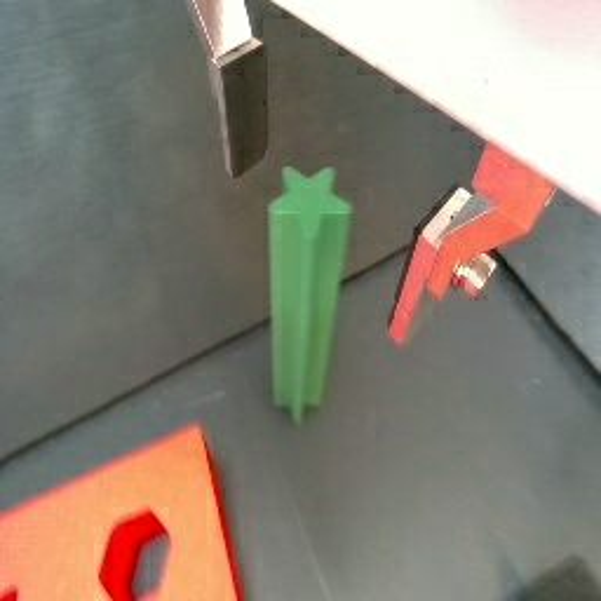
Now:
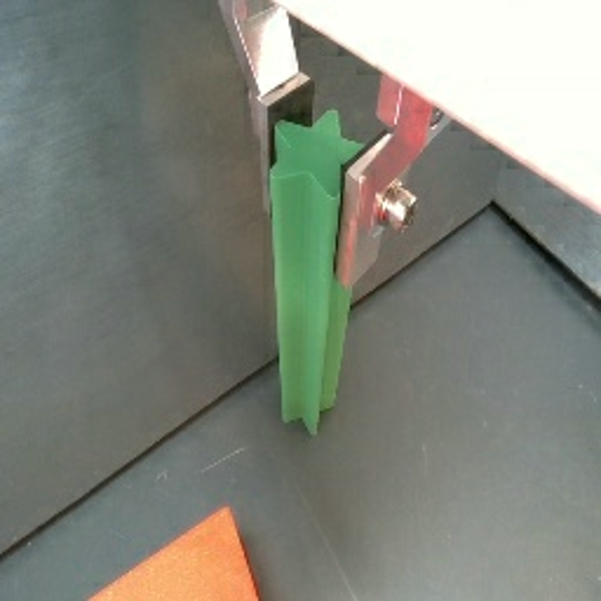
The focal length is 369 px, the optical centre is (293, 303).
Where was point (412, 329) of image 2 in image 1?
[376, 317]
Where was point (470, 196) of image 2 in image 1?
hidden
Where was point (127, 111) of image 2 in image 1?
[146, 110]
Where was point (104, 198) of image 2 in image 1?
[124, 178]
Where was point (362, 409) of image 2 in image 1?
[324, 376]
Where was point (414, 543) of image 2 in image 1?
[351, 486]
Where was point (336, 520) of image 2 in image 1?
[291, 458]
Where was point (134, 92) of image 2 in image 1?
[153, 96]
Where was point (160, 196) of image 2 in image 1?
[168, 180]
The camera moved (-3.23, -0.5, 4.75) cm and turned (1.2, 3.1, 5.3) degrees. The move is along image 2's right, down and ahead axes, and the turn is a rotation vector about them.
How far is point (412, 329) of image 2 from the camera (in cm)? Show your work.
Same point in image 1: (376, 317)
Lens distortion: small
Without the rotation = (376, 317) rotated by (-1.2, -3.1, -5.3) degrees = (357, 318)
Disparity in x = 357 - 412 = -55 px
Pixels from centre = 357 - 293 = 64 px
Depth = (focal length * move right - pixels from centre * move ahead) / disparity = (369 * (-3.23) - 64 * 4.75) / (-55) = (-1191.87 - 304) / (-55) = -1495.87 / (-55) = 27.2 cm
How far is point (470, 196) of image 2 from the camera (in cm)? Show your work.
Same point in image 1: hidden, so can't triangulate
Depth by eye: about 31.4 cm
